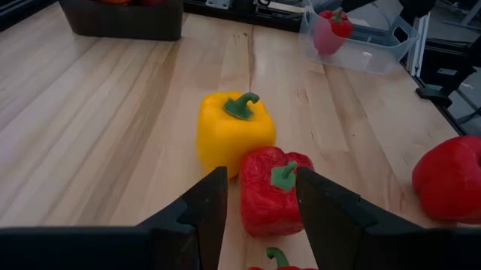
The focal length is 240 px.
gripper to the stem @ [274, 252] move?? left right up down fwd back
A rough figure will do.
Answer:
Right: 1 cm, down: 8 cm, forward: 4 cm.
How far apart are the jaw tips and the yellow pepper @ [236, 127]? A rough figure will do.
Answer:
10 cm.
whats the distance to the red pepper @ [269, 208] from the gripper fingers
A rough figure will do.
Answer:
6 cm.
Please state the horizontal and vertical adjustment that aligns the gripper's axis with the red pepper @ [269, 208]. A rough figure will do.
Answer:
Right: 1 cm, down: 5 cm.
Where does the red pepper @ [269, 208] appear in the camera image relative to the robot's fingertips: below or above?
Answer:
Below.
